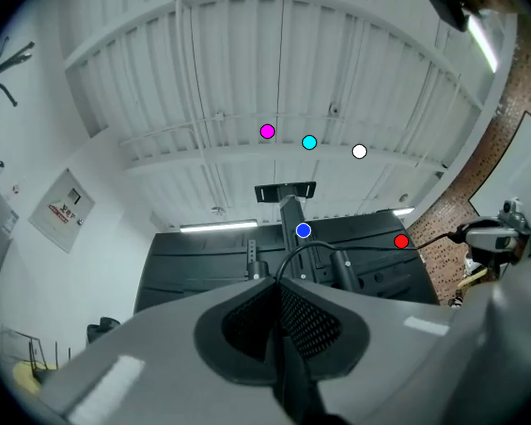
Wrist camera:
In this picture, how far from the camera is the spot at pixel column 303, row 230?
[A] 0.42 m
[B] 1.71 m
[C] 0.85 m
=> [A] 0.42 m
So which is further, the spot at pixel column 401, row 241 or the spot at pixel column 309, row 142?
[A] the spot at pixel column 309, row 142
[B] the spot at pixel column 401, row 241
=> [A] the spot at pixel column 309, row 142
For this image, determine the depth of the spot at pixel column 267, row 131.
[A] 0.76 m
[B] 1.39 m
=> [B] 1.39 m
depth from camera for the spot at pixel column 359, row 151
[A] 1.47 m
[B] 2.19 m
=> [A] 1.47 m
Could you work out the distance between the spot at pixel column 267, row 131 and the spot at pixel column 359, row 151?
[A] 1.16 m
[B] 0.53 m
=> [A] 1.16 m
